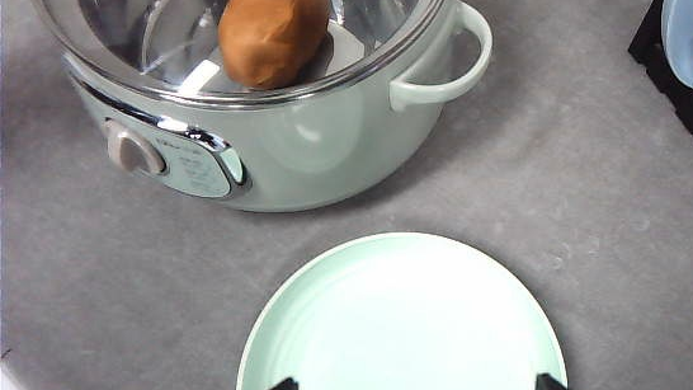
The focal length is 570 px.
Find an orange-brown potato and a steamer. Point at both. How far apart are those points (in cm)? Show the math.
Orange-brown potato: pixel (273, 20), depth ≈ 35.5 cm
Steamer: pixel (293, 121), depth ≈ 30.8 cm
Gap across the image ≈ 7.6 cm
Depth gap = 35.5 - 30.8 = 4.7 cm
Distance = √(gap across the image² + depth gap²) = √(7.6² + 4.7²) = 8.9 cm
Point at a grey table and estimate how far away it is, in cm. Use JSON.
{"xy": [609, 247], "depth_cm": 41.7}
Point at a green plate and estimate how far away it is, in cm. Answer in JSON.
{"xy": [400, 337], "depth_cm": 38.4}
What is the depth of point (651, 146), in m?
0.450
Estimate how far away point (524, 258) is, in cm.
41.2
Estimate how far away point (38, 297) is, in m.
0.390
